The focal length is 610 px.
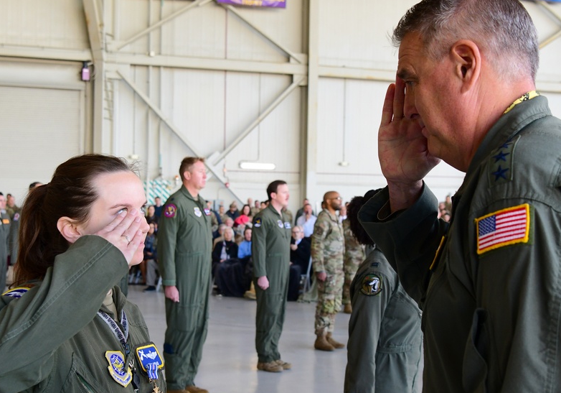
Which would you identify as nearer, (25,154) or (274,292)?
(274,292)

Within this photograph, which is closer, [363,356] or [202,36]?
[363,356]

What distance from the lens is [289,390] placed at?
527cm

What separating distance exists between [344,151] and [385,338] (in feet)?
38.9

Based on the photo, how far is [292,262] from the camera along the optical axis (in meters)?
11.3

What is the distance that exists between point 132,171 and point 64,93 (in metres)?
12.9

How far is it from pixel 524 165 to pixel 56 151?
14.0m

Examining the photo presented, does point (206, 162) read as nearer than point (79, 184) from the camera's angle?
No

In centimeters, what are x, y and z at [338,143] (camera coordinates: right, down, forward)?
(139, -126, 1437)

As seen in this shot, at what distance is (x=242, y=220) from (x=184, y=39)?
14.8 ft

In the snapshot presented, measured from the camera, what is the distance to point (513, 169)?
3.00 feet

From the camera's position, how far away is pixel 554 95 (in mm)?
14803

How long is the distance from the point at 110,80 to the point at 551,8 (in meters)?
10.7

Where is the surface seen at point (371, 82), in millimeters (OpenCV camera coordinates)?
(2185, -2725, 14518)

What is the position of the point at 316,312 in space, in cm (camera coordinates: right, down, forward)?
(43, 136, 706)

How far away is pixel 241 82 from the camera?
46.2ft

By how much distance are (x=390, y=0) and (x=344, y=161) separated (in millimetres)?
3978

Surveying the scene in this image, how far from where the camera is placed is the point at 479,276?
3.04 feet

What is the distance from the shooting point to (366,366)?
2594 millimetres

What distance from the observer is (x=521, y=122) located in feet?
3.35

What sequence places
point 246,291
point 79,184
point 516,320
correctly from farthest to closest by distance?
point 246,291
point 79,184
point 516,320

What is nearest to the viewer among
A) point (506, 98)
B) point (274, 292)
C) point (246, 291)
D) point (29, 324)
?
point (506, 98)

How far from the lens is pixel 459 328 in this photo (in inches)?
39.2
